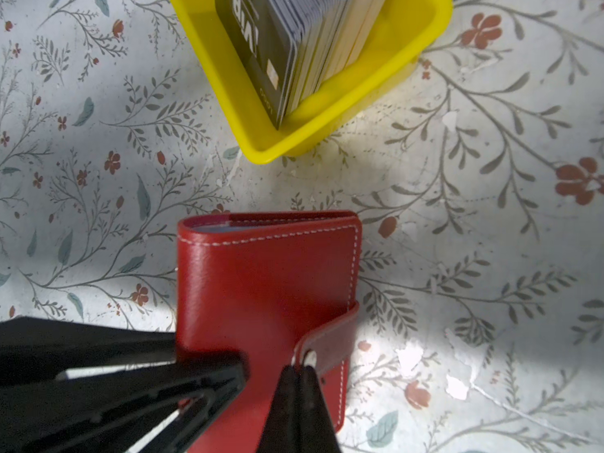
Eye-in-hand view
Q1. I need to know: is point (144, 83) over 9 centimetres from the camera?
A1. Yes.

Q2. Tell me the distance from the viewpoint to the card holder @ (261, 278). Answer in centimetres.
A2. 9.6 centimetres.

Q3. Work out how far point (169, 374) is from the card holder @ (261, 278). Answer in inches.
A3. 1.6 inches.

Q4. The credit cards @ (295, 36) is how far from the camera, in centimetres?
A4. 10.9 centimetres.

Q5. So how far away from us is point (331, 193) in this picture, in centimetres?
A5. 15.1 centimetres.

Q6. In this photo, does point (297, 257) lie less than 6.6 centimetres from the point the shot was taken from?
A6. No.

